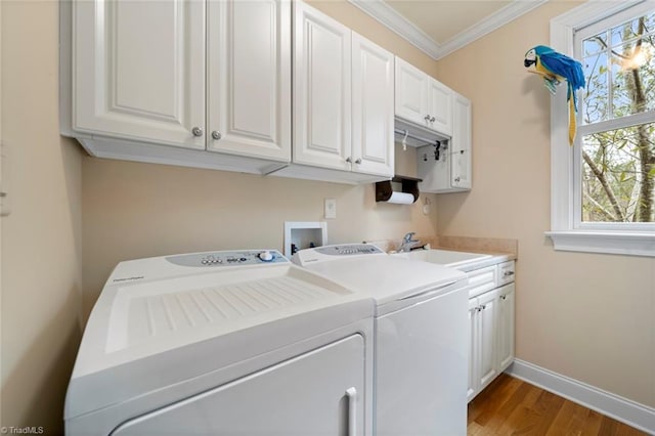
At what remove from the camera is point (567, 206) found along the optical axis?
181cm

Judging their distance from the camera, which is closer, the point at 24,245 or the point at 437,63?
the point at 24,245

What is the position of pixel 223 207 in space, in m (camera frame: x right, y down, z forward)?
(-0.57, -0.06, 1.36)

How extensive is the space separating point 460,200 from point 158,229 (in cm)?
245

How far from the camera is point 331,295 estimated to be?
82 centimetres

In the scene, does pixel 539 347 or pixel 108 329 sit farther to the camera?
pixel 539 347

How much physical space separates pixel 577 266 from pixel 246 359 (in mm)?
2296

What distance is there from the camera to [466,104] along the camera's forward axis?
229 cm

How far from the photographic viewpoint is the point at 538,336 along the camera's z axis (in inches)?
76.2

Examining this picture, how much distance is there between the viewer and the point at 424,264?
136 cm

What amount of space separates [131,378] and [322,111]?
126 cm

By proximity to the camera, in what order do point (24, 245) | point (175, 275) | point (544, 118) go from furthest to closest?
point (544, 118)
point (175, 275)
point (24, 245)

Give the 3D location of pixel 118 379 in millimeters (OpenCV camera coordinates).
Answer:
(-359, 277, 430)

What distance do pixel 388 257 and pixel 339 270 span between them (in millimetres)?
524

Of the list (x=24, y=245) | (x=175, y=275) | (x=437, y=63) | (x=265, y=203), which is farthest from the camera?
(x=437, y=63)

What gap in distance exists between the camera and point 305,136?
1.26 meters

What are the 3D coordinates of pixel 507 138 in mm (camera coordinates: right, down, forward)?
(1527, -674, 2127)

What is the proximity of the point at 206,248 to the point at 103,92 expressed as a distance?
75 centimetres

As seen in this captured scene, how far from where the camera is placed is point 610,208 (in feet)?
5.64

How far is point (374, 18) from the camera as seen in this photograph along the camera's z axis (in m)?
2.06

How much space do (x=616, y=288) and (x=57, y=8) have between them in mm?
3017

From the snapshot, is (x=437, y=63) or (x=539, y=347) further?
(x=437, y=63)

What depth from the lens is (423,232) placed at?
246 centimetres
